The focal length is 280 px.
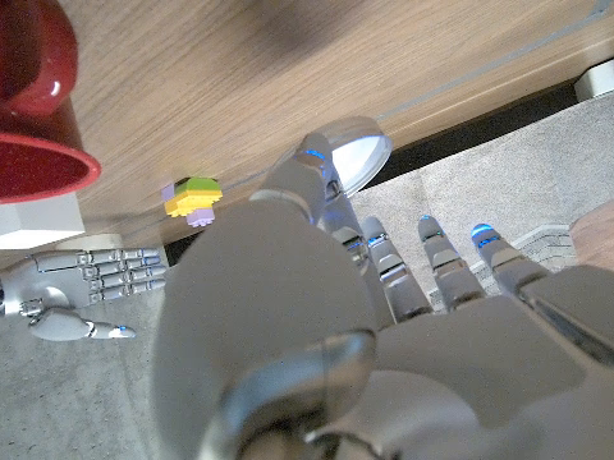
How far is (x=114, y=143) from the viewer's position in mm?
328

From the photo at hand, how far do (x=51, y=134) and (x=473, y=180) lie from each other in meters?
0.601

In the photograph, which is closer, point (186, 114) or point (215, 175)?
point (186, 114)

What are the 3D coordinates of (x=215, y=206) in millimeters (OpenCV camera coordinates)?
(-214, -51, 727)

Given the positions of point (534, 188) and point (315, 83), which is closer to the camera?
point (315, 83)

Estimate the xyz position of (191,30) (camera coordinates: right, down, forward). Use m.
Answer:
(-0.074, -0.120, 0.205)

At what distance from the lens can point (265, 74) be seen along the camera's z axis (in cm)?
26.7

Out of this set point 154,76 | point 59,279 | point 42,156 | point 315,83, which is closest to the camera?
point 42,156

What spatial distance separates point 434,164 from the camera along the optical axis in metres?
0.576

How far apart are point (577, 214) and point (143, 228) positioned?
92.2 centimetres

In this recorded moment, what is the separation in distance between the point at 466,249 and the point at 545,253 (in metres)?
0.140

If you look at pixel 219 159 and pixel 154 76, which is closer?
pixel 154 76

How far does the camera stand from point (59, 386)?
0.865 meters

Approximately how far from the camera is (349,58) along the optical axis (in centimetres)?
27.0

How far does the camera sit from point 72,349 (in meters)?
0.913

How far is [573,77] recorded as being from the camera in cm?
45.7

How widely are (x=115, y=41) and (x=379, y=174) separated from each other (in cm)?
55.4

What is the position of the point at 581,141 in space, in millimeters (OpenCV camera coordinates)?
(487, -146, 446)

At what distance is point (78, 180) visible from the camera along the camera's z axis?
192 mm

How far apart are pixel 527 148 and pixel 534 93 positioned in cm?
9.9

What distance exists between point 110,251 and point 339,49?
19.07 inches

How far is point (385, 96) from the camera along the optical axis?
363 mm

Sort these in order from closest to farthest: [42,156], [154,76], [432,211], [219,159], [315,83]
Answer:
1. [42,156]
2. [154,76]
3. [315,83]
4. [219,159]
5. [432,211]
